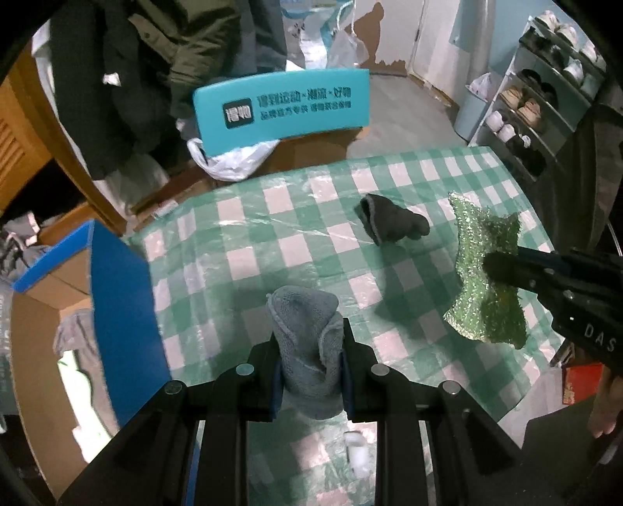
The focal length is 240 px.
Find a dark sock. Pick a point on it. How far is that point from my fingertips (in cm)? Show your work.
Where the fingertips would meet: pixel (309, 324), depth ≈ 13.1 cm
Dark sock: pixel (391, 224), depth ≈ 25.7 cm
Ahead = object depth - fingertip depth = 25.7 - 13.1 = 12.6 cm
Right of the fingertips ≈ 9.3 cm
Down from the fingertips ≈ -7.7 cm
Total distance = √(ahead² + right² + down²) = √(12.6² + 9.3² + (-7.7)²) = 17.5 cm
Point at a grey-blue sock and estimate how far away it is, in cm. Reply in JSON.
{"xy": [306, 335], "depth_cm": 9.5}
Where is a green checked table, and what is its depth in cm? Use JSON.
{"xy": [273, 222], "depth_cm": 27.8}
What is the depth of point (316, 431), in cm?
18.8
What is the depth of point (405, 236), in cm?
27.1
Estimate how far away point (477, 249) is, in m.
0.128
